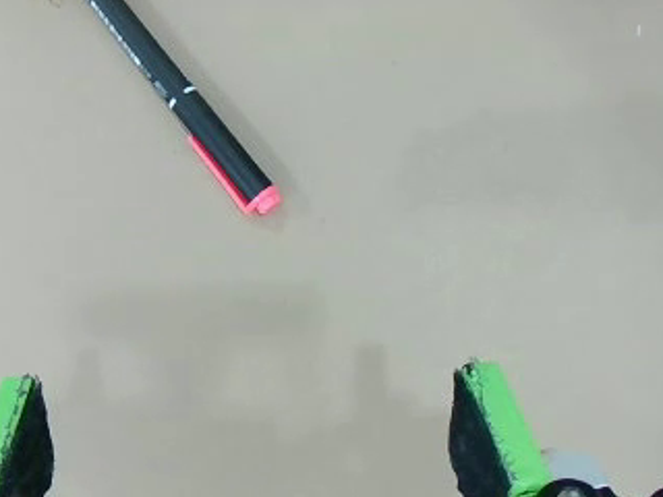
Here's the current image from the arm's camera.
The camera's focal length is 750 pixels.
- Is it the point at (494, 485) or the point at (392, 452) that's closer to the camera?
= point at (494, 485)
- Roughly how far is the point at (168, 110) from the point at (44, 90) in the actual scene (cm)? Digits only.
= 4.8
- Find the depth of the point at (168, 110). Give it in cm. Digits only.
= 25.0
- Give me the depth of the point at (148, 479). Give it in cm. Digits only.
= 24.6
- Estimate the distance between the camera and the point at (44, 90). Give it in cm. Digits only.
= 25.0
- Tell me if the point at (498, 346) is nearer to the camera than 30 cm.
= yep
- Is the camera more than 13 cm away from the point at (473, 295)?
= yep
